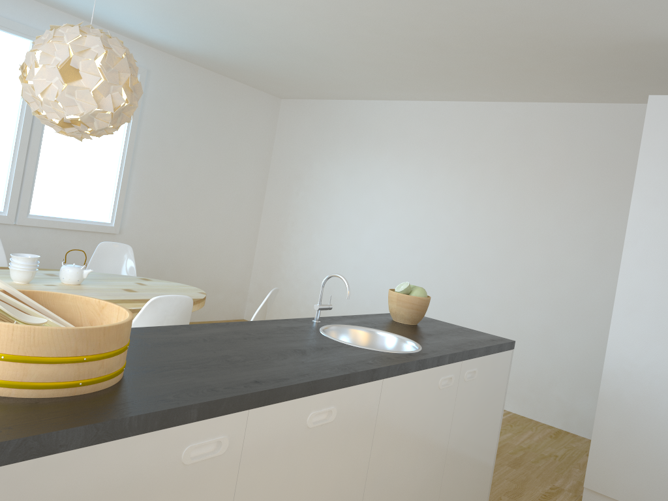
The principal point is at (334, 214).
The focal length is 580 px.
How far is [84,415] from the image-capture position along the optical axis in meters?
1.07

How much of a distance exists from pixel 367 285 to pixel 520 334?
1.63 meters

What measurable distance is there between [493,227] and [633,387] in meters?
2.18

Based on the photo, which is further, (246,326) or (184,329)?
(246,326)

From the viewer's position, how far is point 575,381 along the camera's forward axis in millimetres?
4688

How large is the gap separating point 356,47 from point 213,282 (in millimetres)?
3307

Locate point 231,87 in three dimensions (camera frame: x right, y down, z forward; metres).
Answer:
(-1.13, -1.39, 6.35)

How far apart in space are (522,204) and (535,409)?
1.74m

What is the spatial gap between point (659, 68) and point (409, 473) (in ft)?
10.3

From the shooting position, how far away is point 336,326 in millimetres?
2377

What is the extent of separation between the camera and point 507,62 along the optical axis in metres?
4.15

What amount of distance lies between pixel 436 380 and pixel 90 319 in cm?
127

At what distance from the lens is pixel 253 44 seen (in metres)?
4.80

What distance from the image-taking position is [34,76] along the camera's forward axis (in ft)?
9.83

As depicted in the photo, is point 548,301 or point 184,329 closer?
point 184,329

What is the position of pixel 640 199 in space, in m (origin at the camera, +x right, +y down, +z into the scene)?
(1.76, -0.09, 3.32)

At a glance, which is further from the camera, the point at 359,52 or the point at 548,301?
the point at 548,301

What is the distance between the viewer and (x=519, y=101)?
5.19 m

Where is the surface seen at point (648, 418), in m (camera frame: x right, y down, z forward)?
(1.73, 1.13, 3.18)

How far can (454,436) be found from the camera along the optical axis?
235 centimetres

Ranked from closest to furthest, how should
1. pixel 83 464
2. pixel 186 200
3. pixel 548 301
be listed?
pixel 83 464
pixel 548 301
pixel 186 200

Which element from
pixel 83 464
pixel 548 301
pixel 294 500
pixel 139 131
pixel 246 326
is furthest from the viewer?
pixel 139 131

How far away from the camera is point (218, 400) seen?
128 cm
